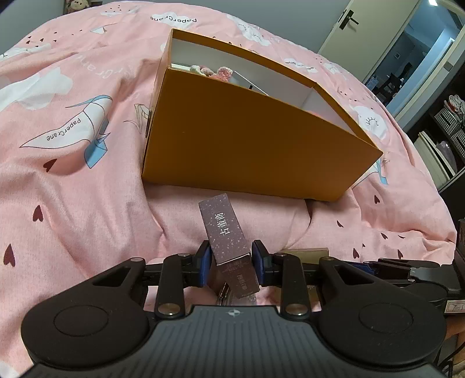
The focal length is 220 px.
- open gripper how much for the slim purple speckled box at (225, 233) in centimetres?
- 2.2 cm
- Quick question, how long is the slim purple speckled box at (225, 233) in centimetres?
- 7.7 cm
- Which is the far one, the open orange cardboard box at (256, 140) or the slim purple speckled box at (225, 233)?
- the open orange cardboard box
